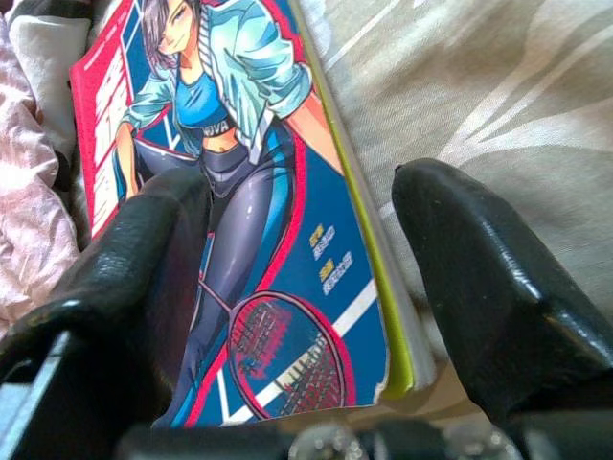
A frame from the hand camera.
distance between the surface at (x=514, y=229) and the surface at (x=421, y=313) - 5 cm
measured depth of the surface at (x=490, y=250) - 6 cm
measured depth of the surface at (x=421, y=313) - 11 cm
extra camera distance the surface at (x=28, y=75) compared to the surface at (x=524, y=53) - 13 cm
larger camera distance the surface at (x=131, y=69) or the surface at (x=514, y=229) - the surface at (x=131, y=69)
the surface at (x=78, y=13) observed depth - 23 cm
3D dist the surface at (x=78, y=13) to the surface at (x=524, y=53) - 25 cm
